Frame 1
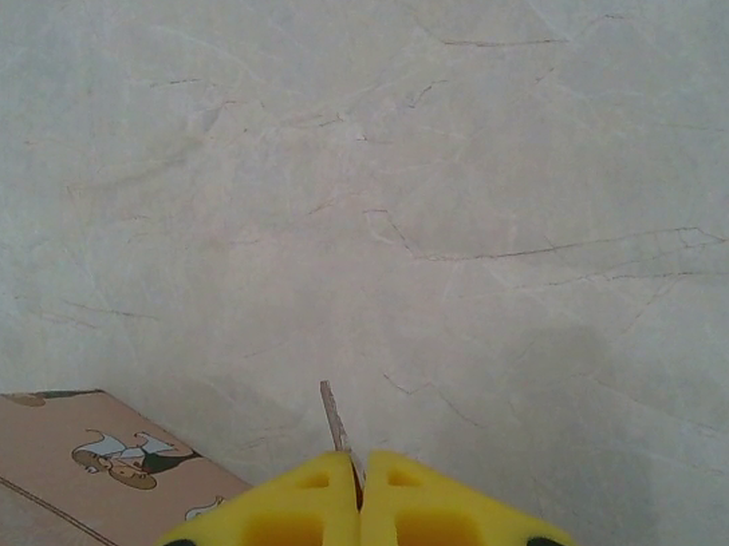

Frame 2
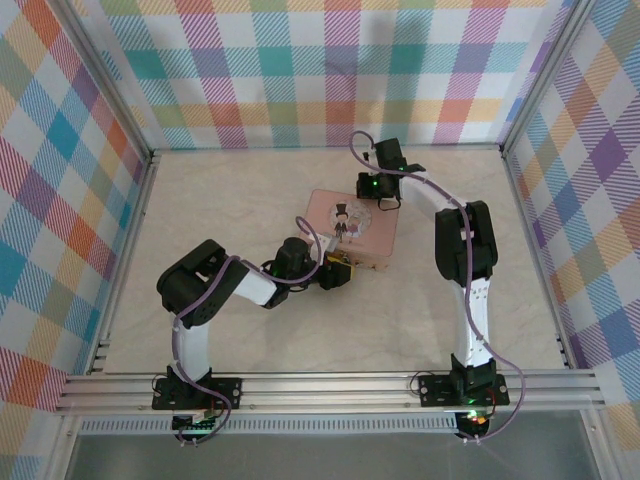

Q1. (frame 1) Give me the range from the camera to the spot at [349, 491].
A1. 7.5 centimeters

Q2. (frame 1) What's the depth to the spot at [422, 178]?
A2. 16.3 centimeters

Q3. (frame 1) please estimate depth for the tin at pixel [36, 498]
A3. 10.8 centimeters

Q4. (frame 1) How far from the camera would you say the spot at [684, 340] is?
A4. 13.4 centimeters

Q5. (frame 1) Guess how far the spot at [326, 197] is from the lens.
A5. 17.2 centimeters

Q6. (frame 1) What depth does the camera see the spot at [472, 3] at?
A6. 16.6 centimeters

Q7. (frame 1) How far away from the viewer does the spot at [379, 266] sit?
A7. 16.3 centimeters

